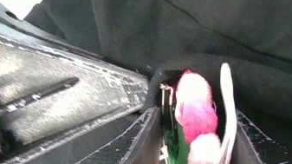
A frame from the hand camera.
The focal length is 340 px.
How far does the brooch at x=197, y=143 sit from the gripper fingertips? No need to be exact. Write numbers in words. two centimetres
